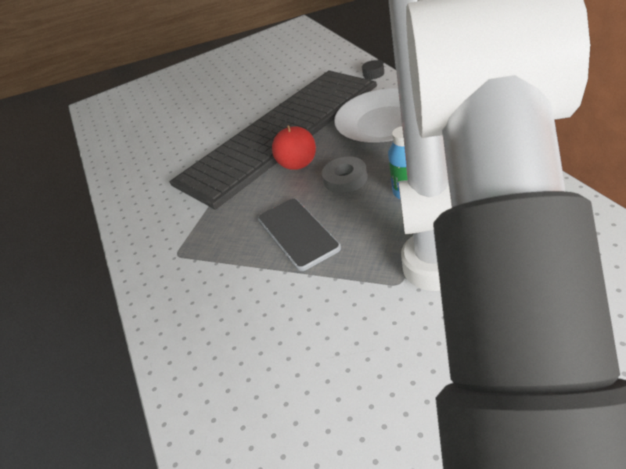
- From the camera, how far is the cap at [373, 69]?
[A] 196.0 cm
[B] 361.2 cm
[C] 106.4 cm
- C
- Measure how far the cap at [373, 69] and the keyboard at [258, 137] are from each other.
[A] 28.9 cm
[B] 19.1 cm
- A
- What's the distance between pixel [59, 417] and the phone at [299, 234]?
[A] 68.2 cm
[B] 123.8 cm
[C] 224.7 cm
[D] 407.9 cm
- B
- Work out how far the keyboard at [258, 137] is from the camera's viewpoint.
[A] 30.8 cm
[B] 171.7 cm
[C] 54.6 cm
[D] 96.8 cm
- D
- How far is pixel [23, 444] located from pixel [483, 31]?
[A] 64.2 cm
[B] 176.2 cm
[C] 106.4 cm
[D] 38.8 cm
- B
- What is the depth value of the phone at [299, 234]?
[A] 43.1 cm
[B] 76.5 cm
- B
